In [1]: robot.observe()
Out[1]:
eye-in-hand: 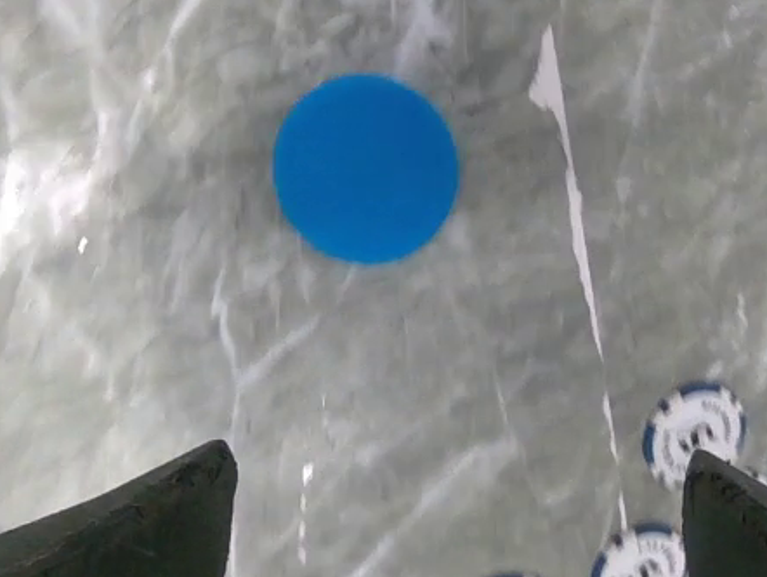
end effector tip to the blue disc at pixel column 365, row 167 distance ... 0.095 meters
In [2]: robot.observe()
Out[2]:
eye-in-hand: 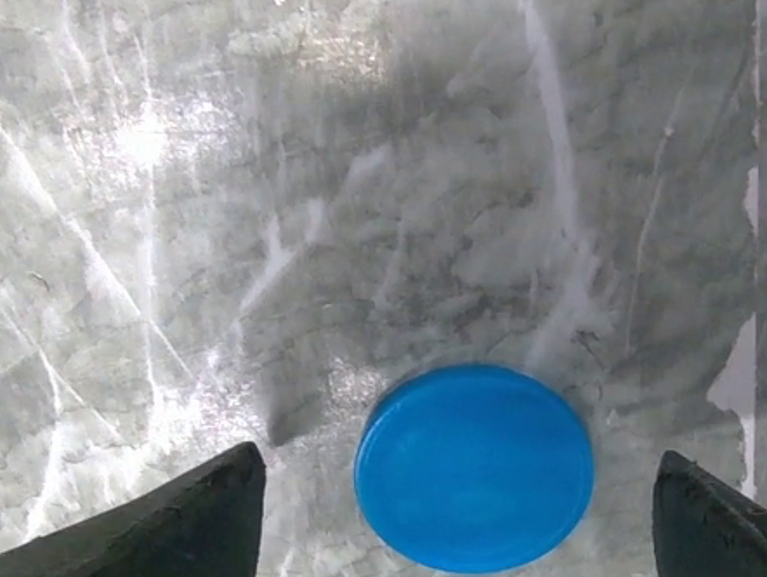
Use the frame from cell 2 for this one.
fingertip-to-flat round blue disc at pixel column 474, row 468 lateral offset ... 0.003 meters right
